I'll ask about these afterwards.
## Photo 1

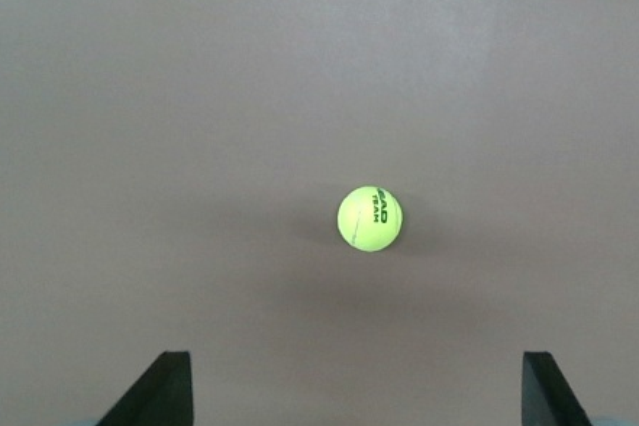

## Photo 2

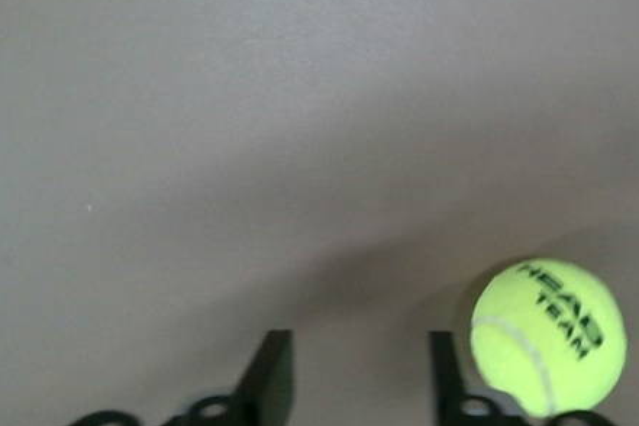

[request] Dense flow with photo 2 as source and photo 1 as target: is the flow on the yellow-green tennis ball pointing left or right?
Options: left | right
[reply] left
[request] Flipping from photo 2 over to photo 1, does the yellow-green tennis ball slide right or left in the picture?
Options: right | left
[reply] left
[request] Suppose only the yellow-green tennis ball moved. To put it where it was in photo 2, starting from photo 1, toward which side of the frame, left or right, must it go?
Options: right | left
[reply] right
